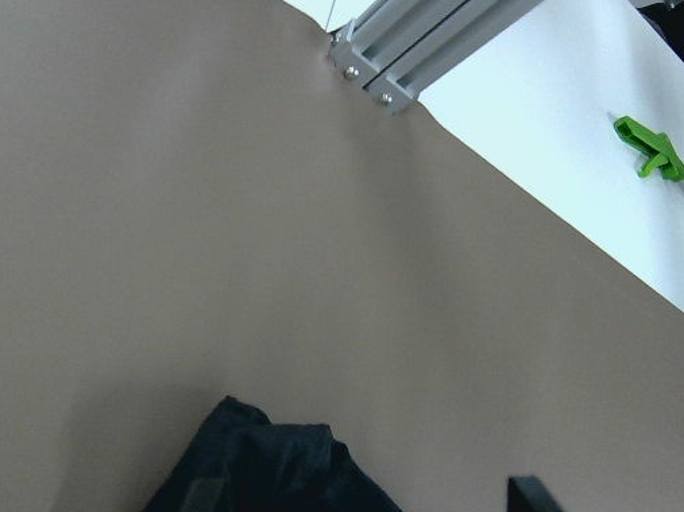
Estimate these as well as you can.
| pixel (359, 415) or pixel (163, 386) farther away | pixel (359, 415) |
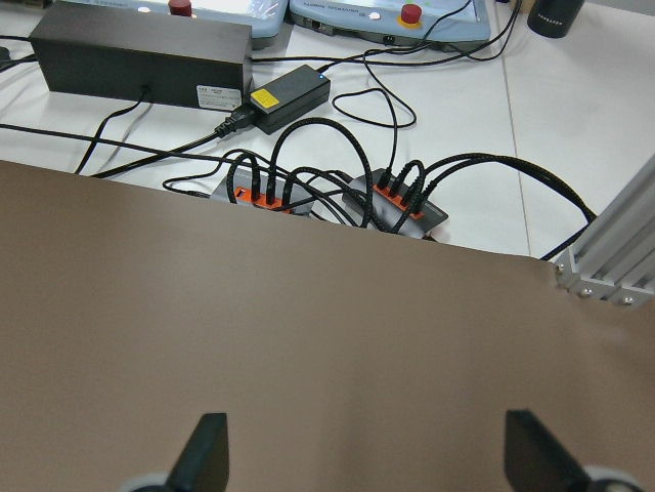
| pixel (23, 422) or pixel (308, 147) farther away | pixel (308, 147) |
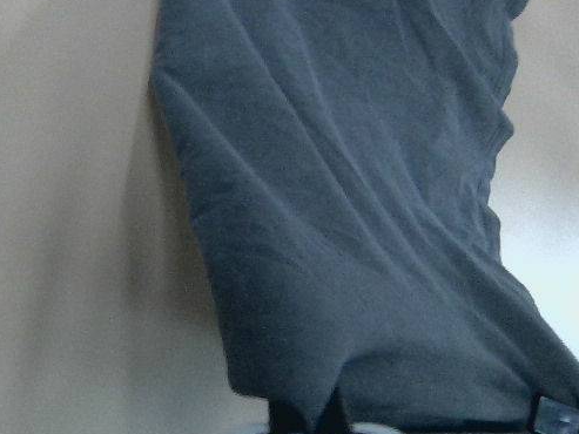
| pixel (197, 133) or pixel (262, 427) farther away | pixel (197, 133) |
